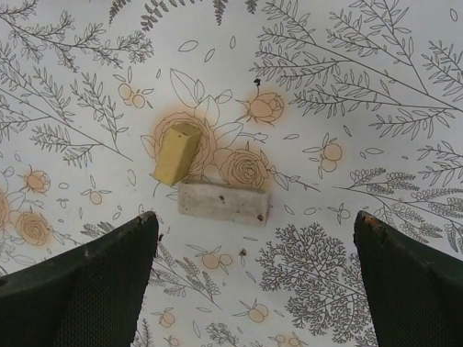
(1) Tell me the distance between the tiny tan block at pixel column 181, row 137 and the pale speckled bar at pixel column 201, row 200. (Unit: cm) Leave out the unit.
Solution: 4.1
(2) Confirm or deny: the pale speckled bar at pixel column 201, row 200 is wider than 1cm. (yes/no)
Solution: Yes.
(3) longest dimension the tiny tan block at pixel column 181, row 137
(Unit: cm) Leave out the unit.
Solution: 3.6
